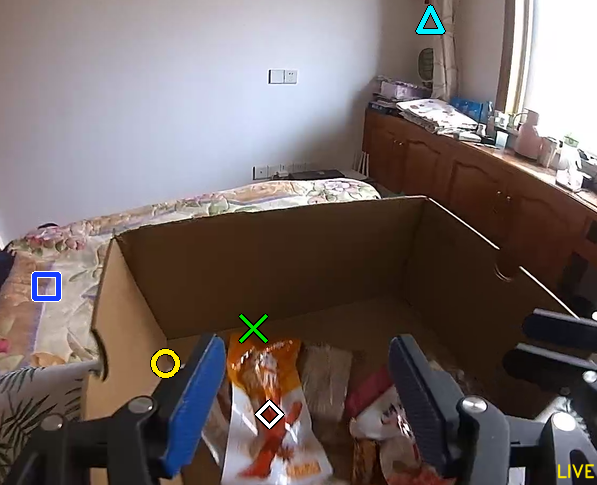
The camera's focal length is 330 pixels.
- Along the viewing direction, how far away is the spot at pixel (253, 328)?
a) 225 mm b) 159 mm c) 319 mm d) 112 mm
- c)
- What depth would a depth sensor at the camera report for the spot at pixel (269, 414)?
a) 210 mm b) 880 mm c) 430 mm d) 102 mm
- a)
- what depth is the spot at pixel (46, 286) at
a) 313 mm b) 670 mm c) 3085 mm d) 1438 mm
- b)
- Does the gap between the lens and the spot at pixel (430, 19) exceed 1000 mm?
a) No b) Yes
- b)
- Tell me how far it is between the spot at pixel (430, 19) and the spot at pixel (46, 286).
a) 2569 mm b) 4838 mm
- a)
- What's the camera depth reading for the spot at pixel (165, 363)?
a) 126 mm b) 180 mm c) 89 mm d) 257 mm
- d)
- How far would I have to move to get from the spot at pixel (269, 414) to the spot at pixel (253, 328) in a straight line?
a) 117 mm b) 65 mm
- a)
